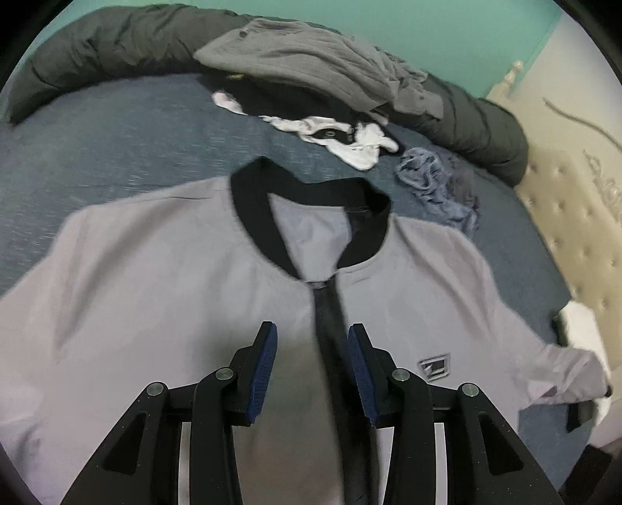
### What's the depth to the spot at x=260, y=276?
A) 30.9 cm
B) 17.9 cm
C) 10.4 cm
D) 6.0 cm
B)

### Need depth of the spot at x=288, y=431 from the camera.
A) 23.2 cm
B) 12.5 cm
B)

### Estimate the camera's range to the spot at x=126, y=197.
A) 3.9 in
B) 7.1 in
B)

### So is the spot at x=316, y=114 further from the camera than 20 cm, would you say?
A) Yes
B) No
A)

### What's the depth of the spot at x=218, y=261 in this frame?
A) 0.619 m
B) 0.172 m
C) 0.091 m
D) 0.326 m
B)

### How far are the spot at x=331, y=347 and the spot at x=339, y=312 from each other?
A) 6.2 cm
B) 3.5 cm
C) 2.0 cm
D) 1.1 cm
B)

